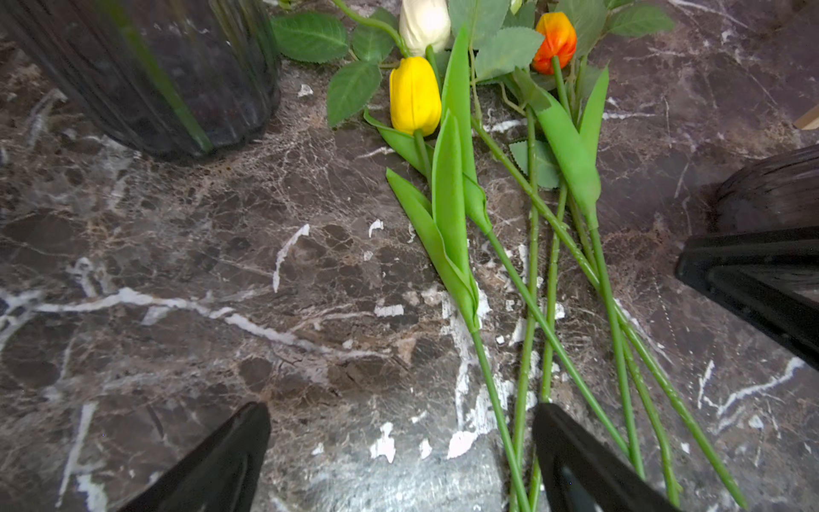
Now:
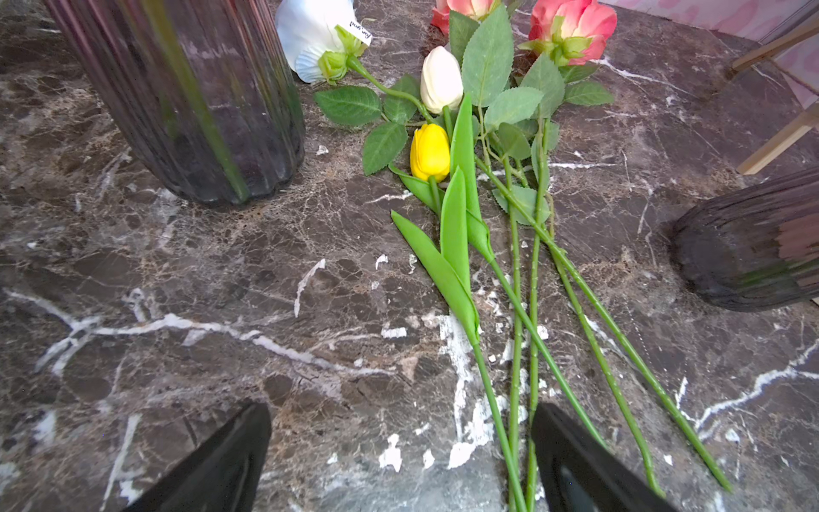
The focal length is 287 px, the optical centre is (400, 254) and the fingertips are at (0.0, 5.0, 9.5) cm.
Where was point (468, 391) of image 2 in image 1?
[471, 376]
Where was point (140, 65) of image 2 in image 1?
out of view
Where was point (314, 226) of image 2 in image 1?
[295, 184]
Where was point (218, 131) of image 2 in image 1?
[162, 66]
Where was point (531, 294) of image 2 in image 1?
[550, 267]
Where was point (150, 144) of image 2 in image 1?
[74, 81]
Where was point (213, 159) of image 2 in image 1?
[161, 101]
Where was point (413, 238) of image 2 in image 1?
[408, 202]
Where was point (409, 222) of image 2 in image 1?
[406, 183]
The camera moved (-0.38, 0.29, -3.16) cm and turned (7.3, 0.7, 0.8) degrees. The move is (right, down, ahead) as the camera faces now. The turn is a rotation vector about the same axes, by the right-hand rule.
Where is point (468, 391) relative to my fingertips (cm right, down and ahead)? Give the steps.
Match in image 1: (471, 376)
Lens distortion: small
Corrected for the turn = (471, 376) rotated by (-7.3, -0.7, -0.8) degrees = (474, 420)
Disparity in y = 420 - 391 = 29 px
Pixels from centre = 420 - 254 = 166 px
Depth = (focal length × move down - pixels from centre × move ahead) / disparity = (287 × 0.29 - 166 × (-3.16)) / 29 = (83.23 - (-524.56)) / 29 = 607.79 / 29 = 21.0 cm
Right of the camera ≈ 5.0 cm
Down from the camera ≈ 9.4 cm
Offset = (right, down, depth) - fingertips = (5.0, 9.4, 21.0) - (0.0, 5.0, 9.5) = (5.0, 4.4, 11.5) cm
Is that point where the fingertips would close? no
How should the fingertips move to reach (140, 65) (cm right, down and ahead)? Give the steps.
Match in image 1: out of view, so can't triangulate
Depth ≈ 11.5 cm
Right of the camera ≈ -10.4 cm
Down from the camera ≈ -7.1 cm
Offset = (right, down, depth) - fingertips = (-10.4, -7.1, 11.5) - (0.0, 5.0, 9.5) = (-10.4, -12.1, 2.0) cm
Is that point where the fingertips would close? no
